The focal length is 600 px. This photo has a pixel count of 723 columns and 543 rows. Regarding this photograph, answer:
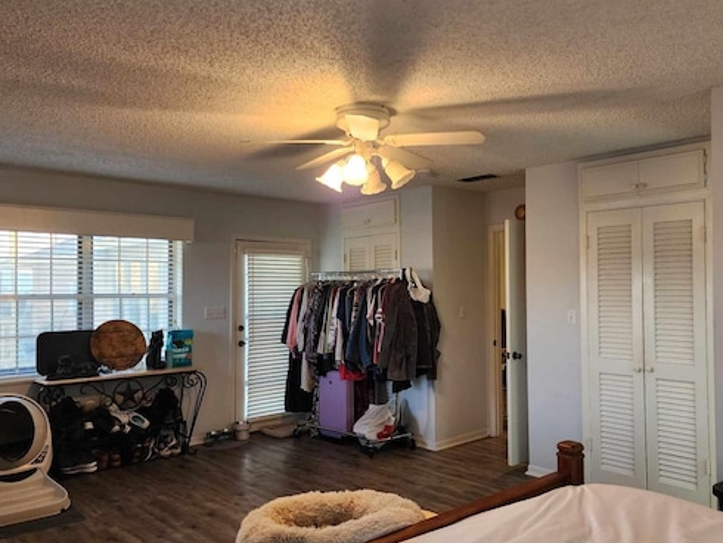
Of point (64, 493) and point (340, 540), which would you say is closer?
point (340, 540)

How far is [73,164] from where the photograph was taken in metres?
4.55

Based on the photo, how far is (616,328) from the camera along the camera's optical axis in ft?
13.1

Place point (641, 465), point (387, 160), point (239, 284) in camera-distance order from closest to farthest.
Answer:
point (387, 160) → point (641, 465) → point (239, 284)

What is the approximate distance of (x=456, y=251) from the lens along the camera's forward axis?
18.3ft

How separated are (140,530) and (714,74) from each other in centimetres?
389

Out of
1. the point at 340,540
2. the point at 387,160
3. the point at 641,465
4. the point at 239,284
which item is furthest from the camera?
the point at 239,284

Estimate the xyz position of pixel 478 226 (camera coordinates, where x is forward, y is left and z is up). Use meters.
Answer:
(5.80, -1.14, 0.43)

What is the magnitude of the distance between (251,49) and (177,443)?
13.0 feet

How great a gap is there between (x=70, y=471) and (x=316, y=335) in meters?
2.24

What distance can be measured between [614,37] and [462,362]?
3680 mm

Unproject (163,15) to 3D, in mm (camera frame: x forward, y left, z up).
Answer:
(2103, 674, 871)

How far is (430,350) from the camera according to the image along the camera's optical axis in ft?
17.0

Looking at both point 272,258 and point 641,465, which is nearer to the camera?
point 641,465

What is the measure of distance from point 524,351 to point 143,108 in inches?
129

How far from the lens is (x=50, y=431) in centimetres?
449

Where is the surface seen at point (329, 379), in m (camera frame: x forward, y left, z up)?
(5.67, 0.29, -1.02)

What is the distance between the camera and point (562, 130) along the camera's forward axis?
3529mm

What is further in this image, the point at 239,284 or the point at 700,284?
the point at 239,284

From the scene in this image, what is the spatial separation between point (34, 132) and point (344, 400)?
329cm

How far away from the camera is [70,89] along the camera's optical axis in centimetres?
284

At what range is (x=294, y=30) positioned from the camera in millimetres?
2204

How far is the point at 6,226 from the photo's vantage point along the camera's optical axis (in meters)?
4.62
